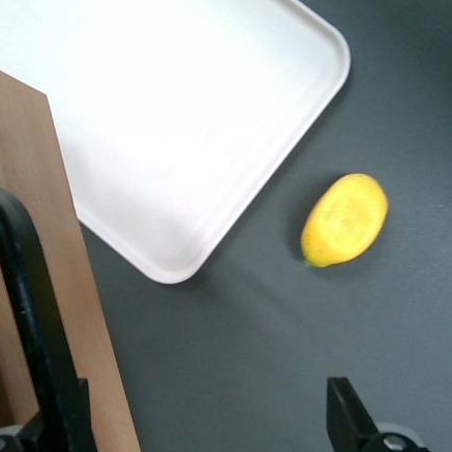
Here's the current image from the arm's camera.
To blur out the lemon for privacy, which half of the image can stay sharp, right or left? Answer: left
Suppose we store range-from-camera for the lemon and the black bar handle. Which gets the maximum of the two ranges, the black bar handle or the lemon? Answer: the lemon
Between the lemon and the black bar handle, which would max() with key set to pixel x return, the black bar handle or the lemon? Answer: the lemon
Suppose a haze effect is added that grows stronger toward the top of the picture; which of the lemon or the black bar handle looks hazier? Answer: the lemon
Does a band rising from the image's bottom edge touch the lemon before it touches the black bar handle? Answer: no
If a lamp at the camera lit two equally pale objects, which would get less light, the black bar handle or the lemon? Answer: the lemon
